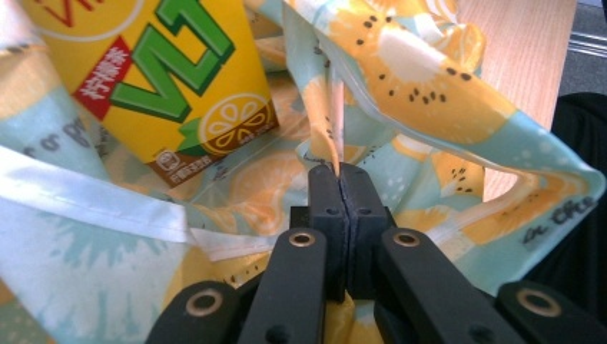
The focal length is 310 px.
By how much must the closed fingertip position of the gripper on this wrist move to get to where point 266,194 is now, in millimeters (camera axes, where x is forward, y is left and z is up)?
(23, 26, -2)

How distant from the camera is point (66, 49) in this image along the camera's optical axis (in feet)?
0.288

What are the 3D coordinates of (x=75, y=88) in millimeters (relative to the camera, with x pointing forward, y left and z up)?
(96, 71, 26)

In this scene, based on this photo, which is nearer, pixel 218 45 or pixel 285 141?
pixel 218 45

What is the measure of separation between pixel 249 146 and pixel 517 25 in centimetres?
17.0

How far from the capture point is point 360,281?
79 millimetres

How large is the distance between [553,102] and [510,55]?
0.118 ft

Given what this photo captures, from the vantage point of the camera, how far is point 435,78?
75 millimetres

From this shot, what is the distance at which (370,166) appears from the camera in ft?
0.369

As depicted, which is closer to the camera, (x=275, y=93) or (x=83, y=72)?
(x=83, y=72)

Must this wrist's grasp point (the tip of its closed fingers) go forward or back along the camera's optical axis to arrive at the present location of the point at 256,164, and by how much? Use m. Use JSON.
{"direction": "forward", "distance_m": 0.038}

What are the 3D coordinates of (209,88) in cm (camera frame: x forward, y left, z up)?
(12.3, 3.7, 3.3)

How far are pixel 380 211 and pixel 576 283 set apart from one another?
7.58 inches

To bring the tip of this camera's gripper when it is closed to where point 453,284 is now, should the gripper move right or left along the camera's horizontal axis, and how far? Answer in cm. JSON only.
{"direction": "right", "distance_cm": 1.7}

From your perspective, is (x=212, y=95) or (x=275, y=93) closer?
(x=212, y=95)

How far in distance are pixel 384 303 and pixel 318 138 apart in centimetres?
5.4

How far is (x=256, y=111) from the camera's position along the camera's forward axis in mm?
146

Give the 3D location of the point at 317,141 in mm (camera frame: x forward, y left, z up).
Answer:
(104, -4, 10)

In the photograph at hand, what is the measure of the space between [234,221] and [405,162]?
7.0cm

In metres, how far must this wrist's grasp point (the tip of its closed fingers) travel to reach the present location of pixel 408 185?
0.028

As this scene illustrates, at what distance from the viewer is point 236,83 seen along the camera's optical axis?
12.9 cm

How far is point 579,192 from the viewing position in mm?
73

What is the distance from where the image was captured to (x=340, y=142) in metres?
0.100

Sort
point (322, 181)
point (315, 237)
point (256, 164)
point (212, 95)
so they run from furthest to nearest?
1. point (256, 164)
2. point (212, 95)
3. point (322, 181)
4. point (315, 237)

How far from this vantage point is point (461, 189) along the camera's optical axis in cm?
9.8

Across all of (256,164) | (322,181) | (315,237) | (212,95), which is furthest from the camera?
(256,164)
